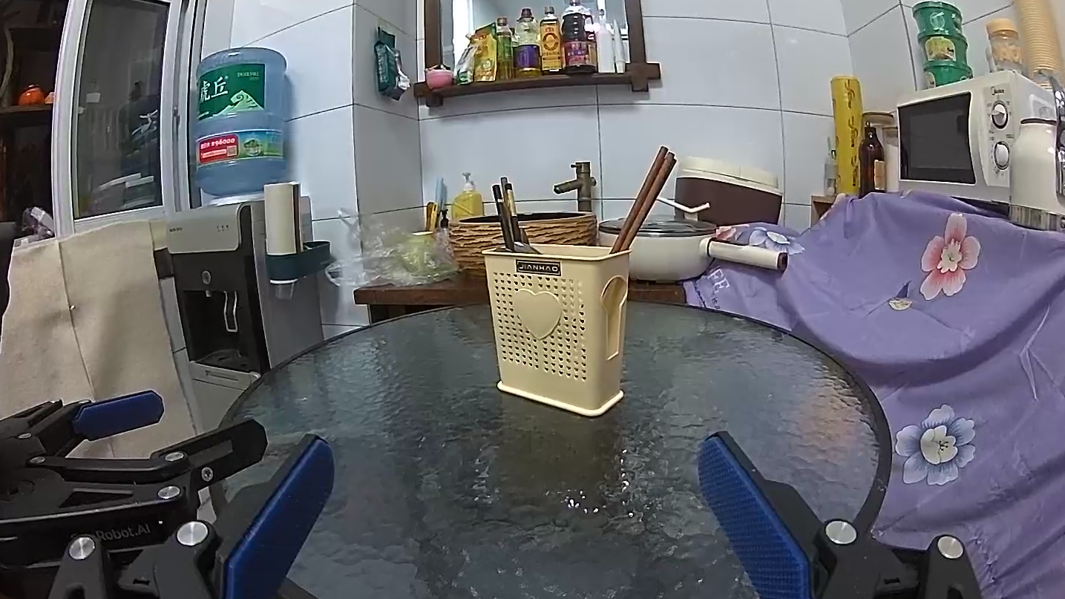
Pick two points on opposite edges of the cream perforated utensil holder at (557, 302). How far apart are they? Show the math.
Actual span ≈ 13.7 cm
Edge pixels: (494, 327), (623, 332)
Span in the image = sqrt((623 - 494)^2 + (332 - 327)^2) = 129 px
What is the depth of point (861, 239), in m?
0.83
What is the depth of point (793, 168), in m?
1.20
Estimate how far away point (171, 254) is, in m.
0.97
